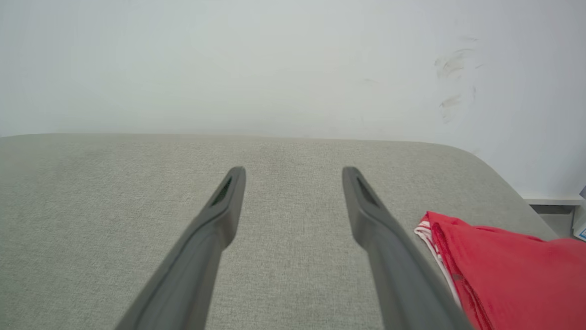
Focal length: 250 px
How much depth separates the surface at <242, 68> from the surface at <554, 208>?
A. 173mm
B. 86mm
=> A
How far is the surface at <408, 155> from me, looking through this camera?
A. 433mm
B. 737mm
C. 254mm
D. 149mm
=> A
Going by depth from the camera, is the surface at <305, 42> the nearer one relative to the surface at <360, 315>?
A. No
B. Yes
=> A
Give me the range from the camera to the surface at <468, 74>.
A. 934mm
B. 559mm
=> B
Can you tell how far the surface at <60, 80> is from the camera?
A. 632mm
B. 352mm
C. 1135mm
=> A
